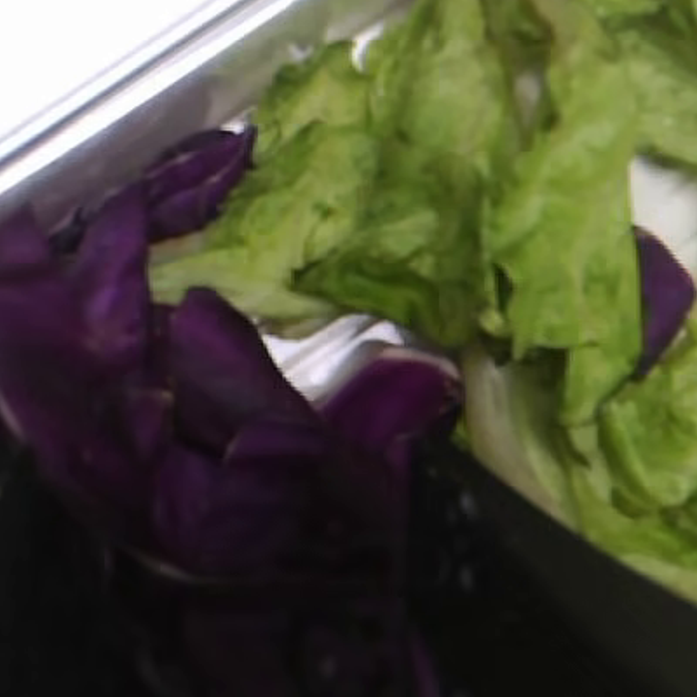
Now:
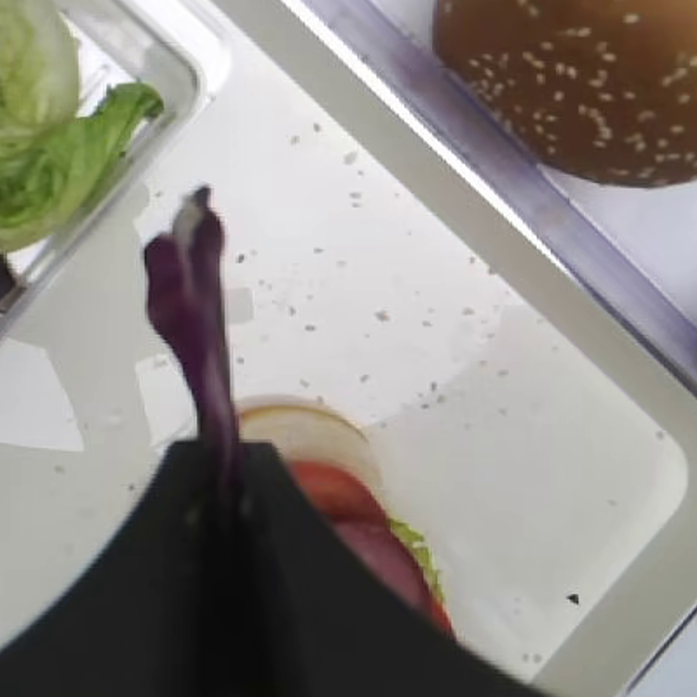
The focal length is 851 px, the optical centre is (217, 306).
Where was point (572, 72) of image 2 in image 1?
out of view
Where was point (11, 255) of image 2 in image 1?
hidden
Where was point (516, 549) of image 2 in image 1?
out of view
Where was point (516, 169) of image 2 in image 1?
out of view
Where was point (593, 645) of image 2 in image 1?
out of view
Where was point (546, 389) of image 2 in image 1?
out of view
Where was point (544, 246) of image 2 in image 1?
out of view
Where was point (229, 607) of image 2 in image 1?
on the gripper
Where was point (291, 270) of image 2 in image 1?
out of view
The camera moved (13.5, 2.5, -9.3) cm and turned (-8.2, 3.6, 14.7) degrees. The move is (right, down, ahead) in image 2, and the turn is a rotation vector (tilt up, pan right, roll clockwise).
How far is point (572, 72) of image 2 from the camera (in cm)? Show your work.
In image 1: out of view, so can't triangulate
Depth by eye: about 19.8 cm
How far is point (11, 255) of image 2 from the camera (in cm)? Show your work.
In image 1: hidden, so can't triangulate
Depth by eye: about 25.4 cm
